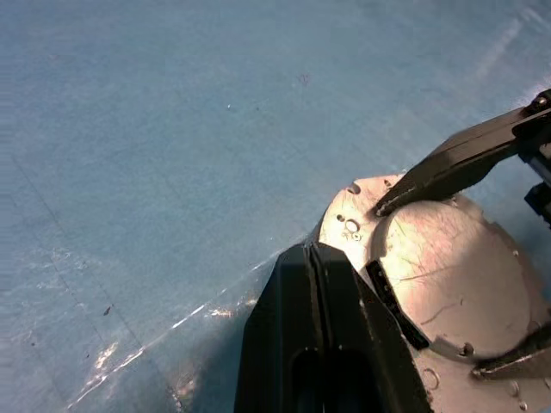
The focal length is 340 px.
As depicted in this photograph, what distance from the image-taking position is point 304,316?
0.067m

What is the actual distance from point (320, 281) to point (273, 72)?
7.65 inches

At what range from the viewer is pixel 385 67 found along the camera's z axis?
285 mm

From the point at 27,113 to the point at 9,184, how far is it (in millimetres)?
45

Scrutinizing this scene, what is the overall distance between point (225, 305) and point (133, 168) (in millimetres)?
79

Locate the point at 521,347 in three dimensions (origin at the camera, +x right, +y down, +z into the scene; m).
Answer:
(0.076, 0.043, 0.104)

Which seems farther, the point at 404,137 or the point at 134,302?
the point at 404,137

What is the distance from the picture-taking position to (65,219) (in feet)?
0.449

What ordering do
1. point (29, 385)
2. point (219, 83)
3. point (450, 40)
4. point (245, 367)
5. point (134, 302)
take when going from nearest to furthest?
point (245, 367) → point (29, 385) → point (134, 302) → point (219, 83) → point (450, 40)

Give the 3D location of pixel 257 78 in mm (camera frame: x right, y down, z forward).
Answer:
(-12, -87, 225)

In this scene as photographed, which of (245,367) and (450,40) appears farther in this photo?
(450,40)

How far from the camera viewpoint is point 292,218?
0.549ft

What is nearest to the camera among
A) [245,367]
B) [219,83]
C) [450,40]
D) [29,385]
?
[245,367]

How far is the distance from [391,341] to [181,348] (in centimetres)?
8.5

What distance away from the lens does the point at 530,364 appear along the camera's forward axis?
10.1cm

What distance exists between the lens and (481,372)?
10.3 cm

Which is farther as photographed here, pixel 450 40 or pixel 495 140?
pixel 450 40

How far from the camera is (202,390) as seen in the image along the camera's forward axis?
11.6cm

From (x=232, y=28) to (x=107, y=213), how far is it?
0.605ft

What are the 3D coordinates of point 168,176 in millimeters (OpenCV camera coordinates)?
(-52, -16, 162)

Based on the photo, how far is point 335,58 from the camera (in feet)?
0.890

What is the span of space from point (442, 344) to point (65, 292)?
128 millimetres

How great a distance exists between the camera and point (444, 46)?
0.345m
